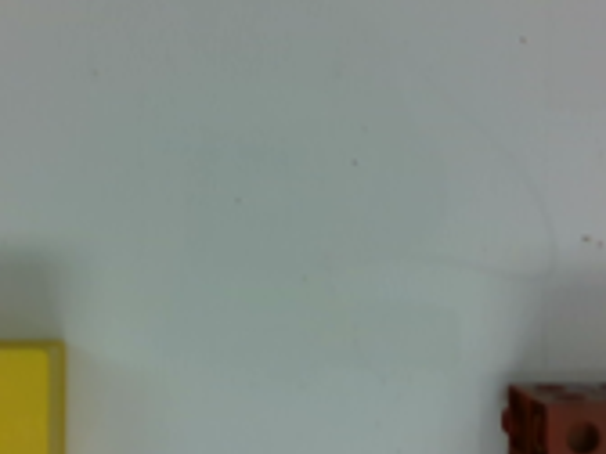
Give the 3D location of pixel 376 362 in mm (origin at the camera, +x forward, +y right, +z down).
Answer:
(331, 22, 41)

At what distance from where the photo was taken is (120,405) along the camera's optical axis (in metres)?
0.326

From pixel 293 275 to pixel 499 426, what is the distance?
7.6cm

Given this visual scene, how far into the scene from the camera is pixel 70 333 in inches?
12.81

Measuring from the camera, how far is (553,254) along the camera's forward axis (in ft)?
1.101

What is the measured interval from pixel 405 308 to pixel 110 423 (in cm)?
9.5

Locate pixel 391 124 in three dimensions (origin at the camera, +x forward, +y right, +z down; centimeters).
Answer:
(33.3, 2.6, -3.0)

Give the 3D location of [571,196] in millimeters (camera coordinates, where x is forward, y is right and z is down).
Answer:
(336, 79, -9)

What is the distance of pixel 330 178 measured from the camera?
1.088 ft

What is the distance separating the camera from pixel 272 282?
0.330 m

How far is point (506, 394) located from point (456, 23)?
0.111m

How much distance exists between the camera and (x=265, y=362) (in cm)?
32.9

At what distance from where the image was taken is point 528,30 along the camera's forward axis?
33.6 centimetres

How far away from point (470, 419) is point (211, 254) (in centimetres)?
9.2

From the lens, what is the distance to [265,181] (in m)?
0.330

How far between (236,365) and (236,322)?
0.013 meters

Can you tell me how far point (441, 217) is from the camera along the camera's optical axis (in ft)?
1.094

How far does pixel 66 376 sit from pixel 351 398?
8.6 centimetres
